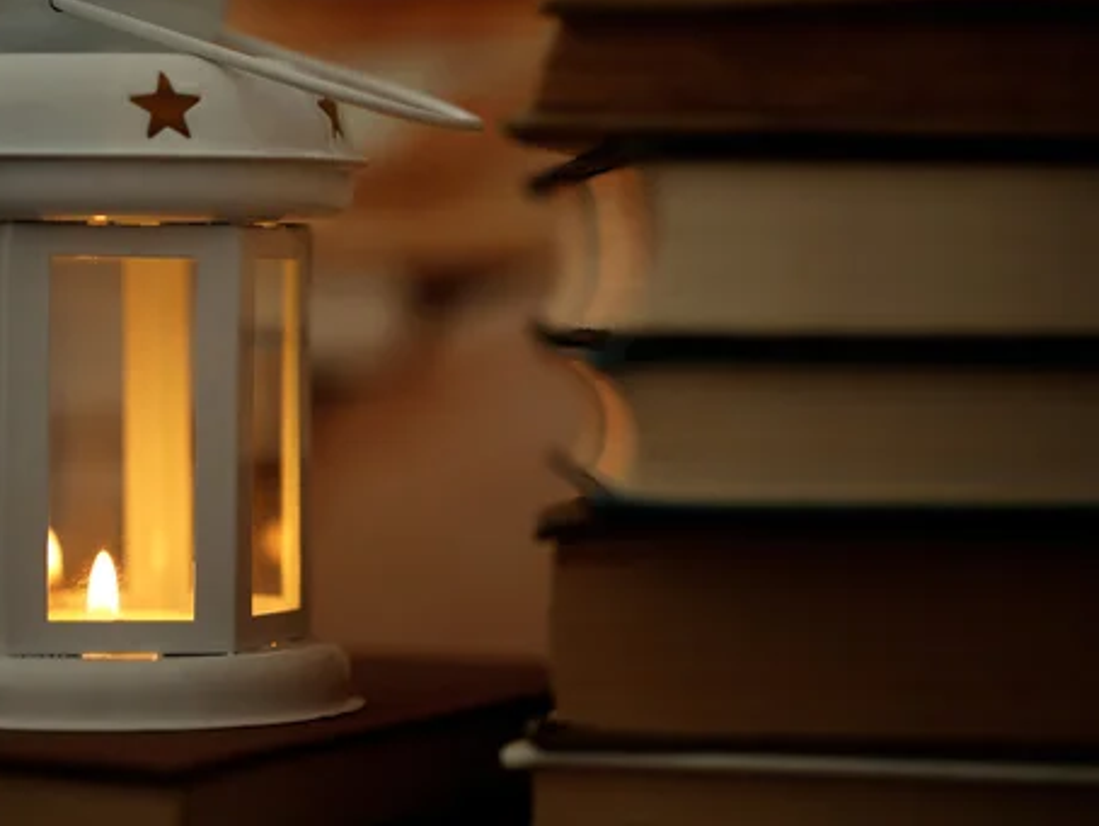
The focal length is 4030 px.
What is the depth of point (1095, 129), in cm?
89.6
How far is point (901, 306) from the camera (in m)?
0.898
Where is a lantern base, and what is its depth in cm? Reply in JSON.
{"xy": [95, 689], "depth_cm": 100.3}
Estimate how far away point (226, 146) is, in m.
1.008
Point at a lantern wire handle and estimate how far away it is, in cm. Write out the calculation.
Location: (284, 69)
Endpoints: (52, 1), (482, 127)
Size in the image = √((482 - 52)² + (127 - 1)²) = 448 px
Physical size ≈ 11.4 cm
Depth = focal length × physical size / size in the image = 4030 × 11.4 / 448 = 102.5 cm
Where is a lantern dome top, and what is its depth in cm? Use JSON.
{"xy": [88, 141], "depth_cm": 100.1}
